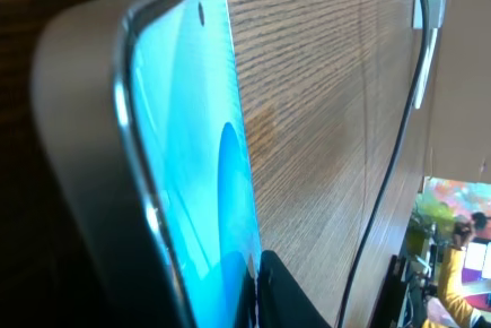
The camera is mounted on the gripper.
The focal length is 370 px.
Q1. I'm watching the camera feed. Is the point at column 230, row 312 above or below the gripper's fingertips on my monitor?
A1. Below.

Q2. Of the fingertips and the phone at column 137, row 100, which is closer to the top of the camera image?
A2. The phone at column 137, row 100.

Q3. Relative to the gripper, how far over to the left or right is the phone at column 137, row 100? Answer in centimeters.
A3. Left: 1.1 centimeters.

